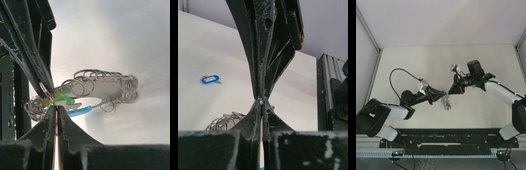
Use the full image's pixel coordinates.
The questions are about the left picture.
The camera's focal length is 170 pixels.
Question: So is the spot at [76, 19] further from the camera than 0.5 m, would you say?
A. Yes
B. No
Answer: B

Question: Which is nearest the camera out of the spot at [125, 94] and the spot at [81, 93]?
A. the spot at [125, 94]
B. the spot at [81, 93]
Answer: B

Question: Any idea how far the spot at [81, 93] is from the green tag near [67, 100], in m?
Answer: 0.017 m

